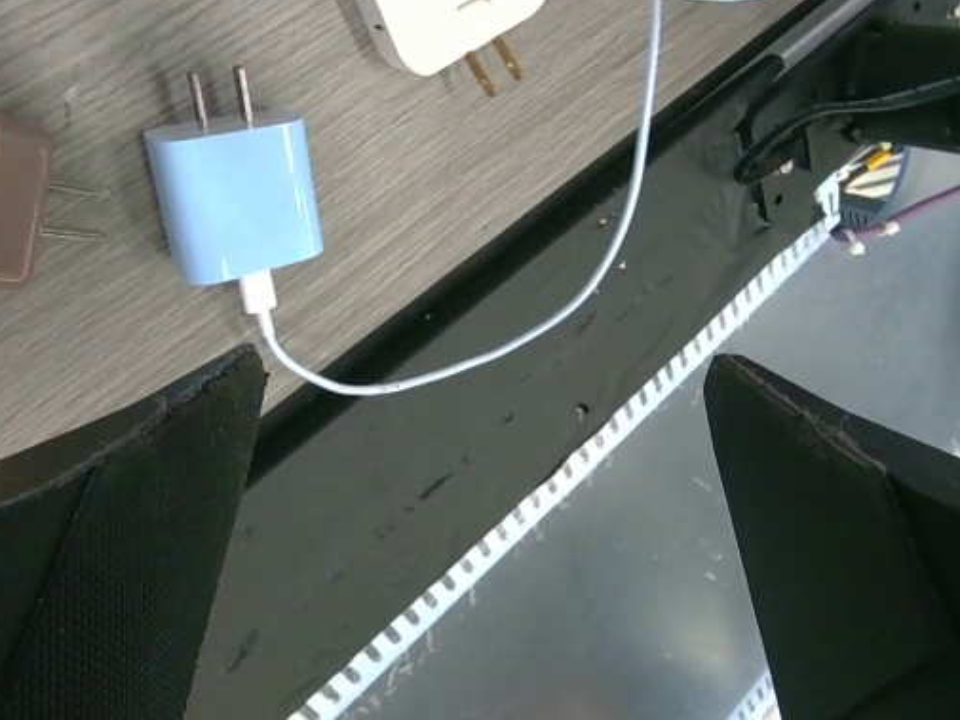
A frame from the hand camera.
If you kept only the pixel columns with index below width / 2, would the plug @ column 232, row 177 still be visible? Format: JSON
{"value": "yes"}
If this picture were projected onto a translucent screen, which side would the plug be on for someone watching from behind it: right or left? Format: JSON
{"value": "right"}
